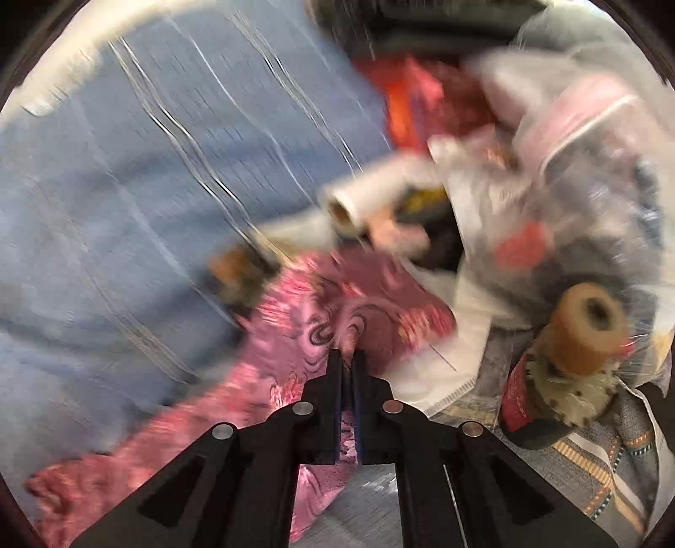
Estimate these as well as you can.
Of the surface at (338, 165) and the surface at (174, 392), the more distant from the viewpoint is the surface at (338, 165).
The camera is separated from the surface at (251, 361) by 164 mm.
The direct distance between the surface at (174, 392) and the surface at (322, 431) works out to 189 mm.
The surface at (322, 431) is at a depth of 71 mm.
The estimated depth of the surface at (260, 128) from the camera is 188 mm.
As far as I can tell, the surface at (339, 80) is 209 mm from the camera.
The distance between the lens and the surface at (266, 228) is 207 mm.
